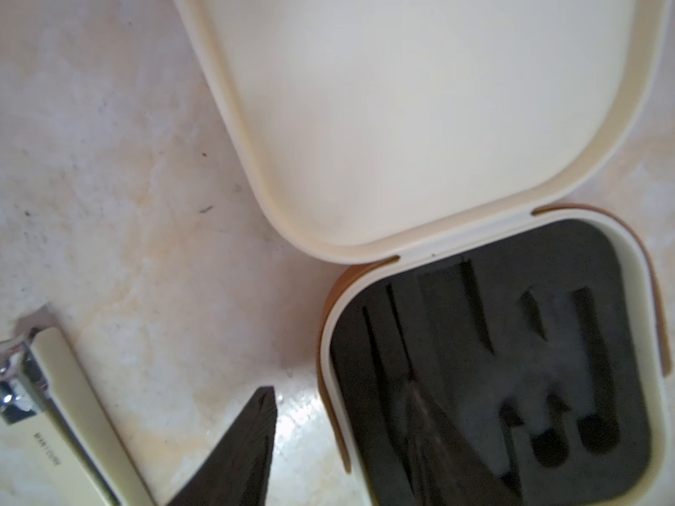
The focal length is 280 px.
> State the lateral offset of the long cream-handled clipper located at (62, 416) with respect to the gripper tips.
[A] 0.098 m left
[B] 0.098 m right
A
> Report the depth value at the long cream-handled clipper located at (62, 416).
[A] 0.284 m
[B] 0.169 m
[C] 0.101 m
C
